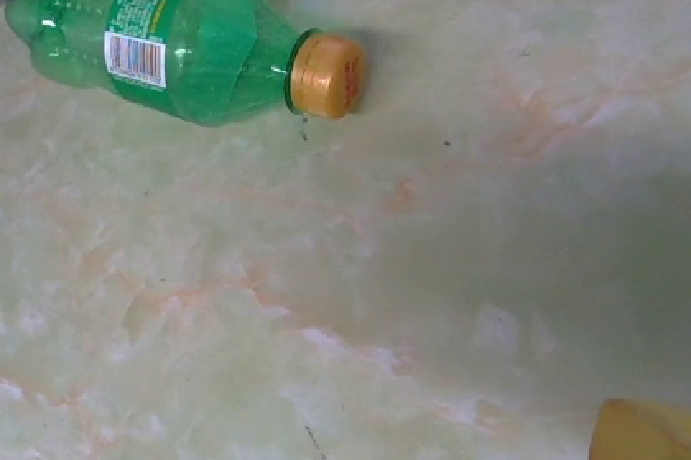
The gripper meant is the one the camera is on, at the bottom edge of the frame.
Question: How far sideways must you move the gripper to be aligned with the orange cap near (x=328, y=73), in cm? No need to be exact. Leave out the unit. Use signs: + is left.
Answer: -2

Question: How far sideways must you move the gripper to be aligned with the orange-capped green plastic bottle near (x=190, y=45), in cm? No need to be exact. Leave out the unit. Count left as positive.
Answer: +3

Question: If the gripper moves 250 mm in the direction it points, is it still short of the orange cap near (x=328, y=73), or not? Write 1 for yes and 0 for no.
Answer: 0

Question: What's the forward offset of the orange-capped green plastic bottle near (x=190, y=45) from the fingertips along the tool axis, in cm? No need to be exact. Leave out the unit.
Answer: 17

